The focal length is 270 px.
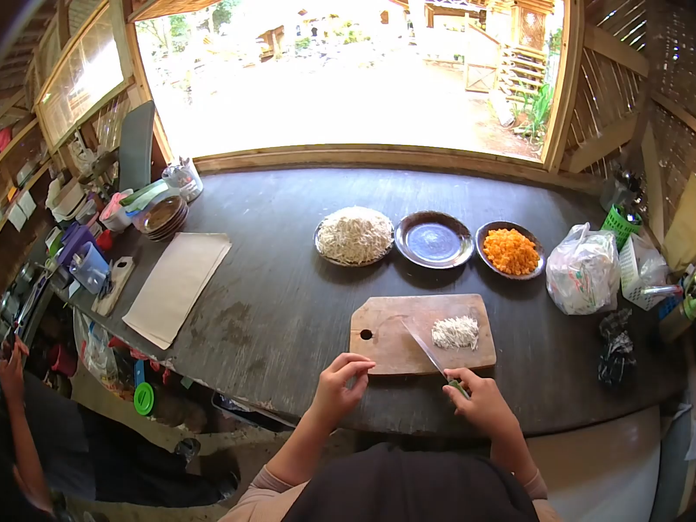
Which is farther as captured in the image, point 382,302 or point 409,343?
point 382,302

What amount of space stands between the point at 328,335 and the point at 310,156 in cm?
70.6

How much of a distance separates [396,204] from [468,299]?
0.351 metres

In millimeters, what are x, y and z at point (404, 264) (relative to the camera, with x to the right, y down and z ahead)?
(126, 8, 596)

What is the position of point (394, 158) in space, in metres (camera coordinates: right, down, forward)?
(0.161, -0.360, 0.889)

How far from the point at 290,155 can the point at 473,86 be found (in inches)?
209.48

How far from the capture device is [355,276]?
589mm

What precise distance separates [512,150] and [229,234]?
3671mm

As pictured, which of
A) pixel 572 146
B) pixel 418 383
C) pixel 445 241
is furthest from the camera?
pixel 572 146

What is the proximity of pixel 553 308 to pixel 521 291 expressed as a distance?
9.3cm

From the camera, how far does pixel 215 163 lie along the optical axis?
41.24 inches

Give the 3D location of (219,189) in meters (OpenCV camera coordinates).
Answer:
(-0.501, -0.274, 0.933)

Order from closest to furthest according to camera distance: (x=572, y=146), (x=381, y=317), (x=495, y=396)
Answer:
(x=495, y=396)
(x=381, y=317)
(x=572, y=146)

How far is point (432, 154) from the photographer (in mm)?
843

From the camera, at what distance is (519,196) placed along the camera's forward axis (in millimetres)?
737

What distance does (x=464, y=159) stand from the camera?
0.813 m

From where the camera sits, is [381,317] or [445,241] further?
[445,241]

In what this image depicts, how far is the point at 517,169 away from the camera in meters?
0.784

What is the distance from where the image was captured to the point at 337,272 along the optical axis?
60.3 centimetres

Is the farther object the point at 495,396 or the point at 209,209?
the point at 209,209

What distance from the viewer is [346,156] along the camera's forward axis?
0.932 metres

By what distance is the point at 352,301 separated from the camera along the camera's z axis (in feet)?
1.811

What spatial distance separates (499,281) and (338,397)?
42.7cm
